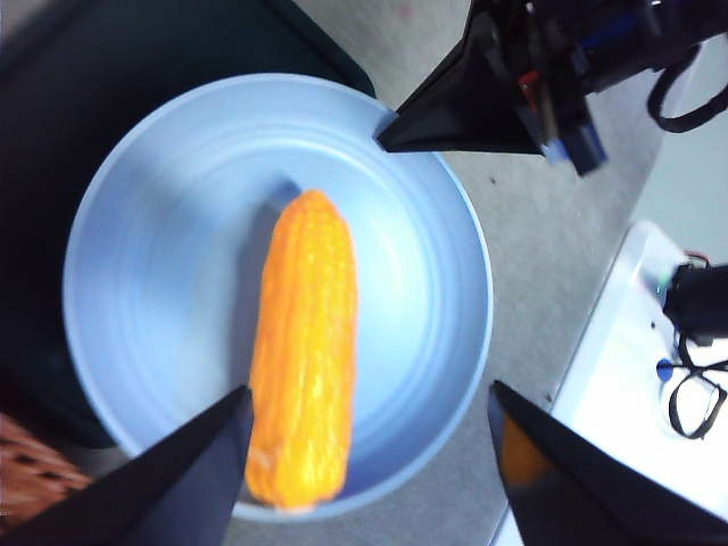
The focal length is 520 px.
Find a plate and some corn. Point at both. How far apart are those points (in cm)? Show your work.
Plate: at (159, 228), depth ≈ 24.7 cm
Corn: at (302, 364), depth ≈ 21.6 cm
Gap across the image ≈ 9.3 cm
Depth gap = 24.7 - 21.6 = 3.1 cm
Total distance = sqrt(gap across the image^2 + depth gap^2) = sqrt(9.3^2 + 3.1^2) = 9.8 cm
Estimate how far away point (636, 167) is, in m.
0.457
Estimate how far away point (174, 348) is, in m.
0.244
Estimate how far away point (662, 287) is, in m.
0.452
